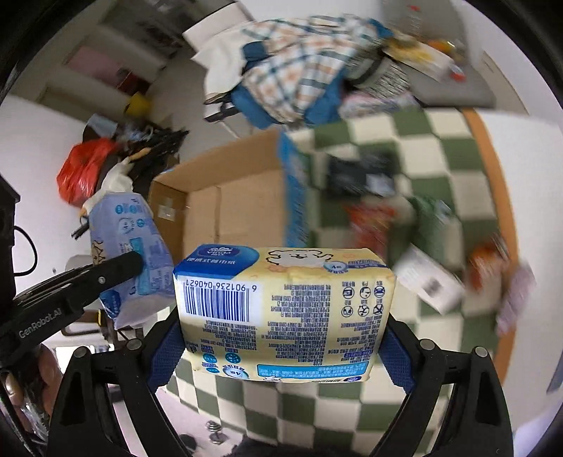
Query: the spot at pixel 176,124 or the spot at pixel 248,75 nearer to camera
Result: The nearer one is the spot at pixel 248,75.
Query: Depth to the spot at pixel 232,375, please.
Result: Estimated at 9.2 cm.
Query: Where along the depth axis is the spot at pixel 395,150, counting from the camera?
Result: That's 30.0 cm.
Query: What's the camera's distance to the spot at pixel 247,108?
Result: Roughly 88.0 cm.
